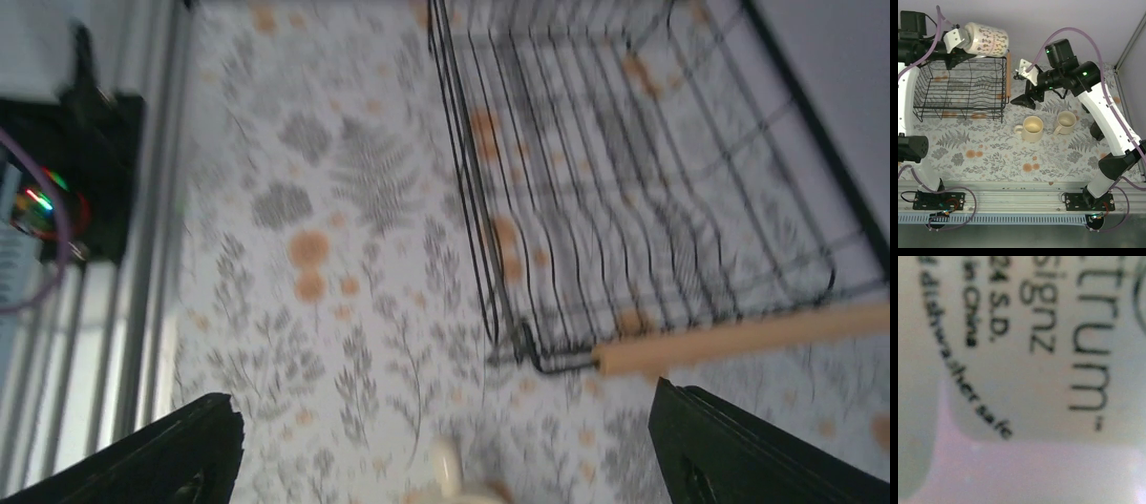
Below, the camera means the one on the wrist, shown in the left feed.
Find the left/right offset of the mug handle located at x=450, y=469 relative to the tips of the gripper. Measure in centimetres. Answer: left 0.4 cm
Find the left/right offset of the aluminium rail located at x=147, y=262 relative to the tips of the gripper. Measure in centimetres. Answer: left 30.1 cm
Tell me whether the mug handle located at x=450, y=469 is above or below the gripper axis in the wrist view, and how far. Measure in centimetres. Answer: down 25.8 cm
